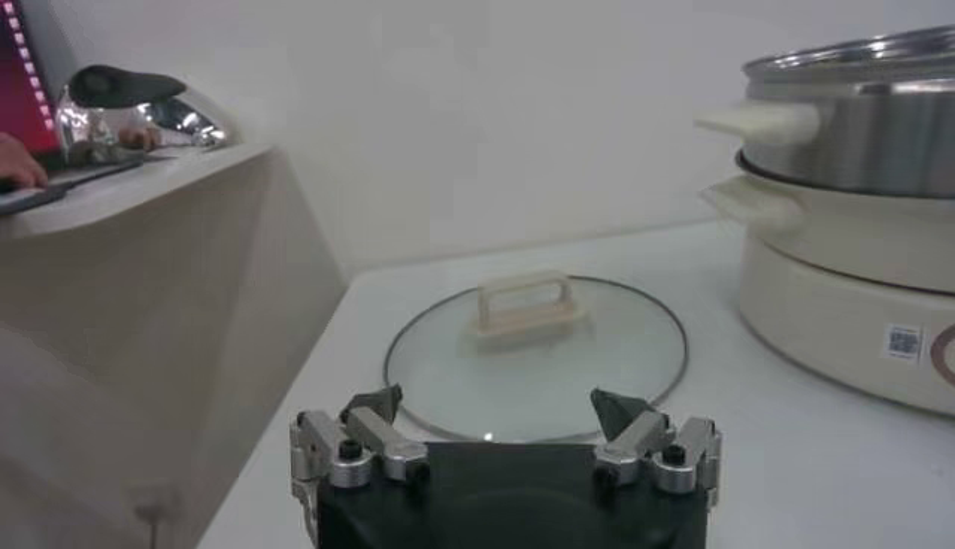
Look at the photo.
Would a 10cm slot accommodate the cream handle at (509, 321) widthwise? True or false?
true
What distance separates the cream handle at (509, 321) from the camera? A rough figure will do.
The depth is 46cm.
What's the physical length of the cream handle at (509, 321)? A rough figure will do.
I make the cream handle at (509, 321) about 9cm.
